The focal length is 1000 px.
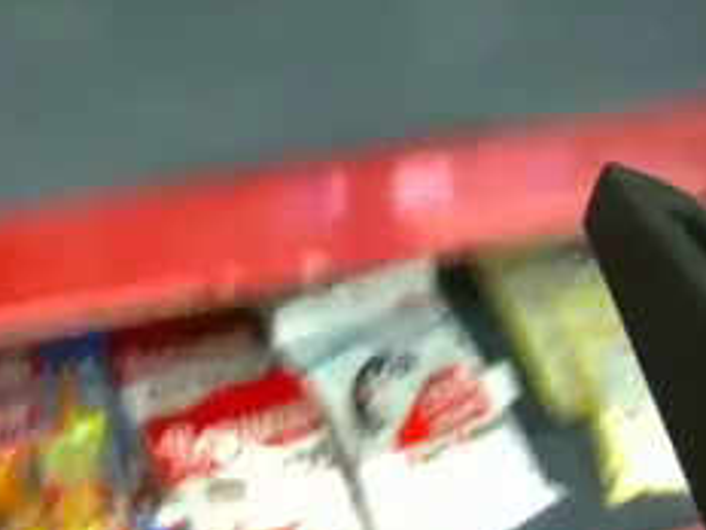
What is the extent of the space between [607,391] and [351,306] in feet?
0.653

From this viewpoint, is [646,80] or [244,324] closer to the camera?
[646,80]

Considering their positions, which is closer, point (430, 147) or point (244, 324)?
point (430, 147)

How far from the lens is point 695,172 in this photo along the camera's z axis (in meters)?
0.401

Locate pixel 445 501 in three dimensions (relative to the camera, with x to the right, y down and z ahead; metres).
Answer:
(0.058, 0.161, 0.709)

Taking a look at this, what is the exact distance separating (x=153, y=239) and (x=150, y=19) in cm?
11.3

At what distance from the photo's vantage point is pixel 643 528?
29.72 inches

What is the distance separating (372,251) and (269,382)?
378 mm

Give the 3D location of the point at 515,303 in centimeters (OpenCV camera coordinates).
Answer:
(12.4, 3.2, 85.3)

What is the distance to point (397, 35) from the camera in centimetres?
40.2

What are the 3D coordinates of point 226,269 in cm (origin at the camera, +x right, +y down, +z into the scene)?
(-4.5, 0.2, 34.2)

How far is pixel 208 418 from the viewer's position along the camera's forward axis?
69.0cm

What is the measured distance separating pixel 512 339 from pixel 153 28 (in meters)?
0.524

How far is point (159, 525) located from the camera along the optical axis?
2.188 feet

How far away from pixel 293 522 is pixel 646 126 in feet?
1.276

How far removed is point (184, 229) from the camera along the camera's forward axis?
0.330m

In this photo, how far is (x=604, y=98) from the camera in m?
0.385

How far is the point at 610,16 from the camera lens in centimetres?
42.6

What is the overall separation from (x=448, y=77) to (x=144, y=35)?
118 mm

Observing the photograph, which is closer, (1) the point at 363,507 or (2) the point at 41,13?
(2) the point at 41,13

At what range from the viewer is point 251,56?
381mm
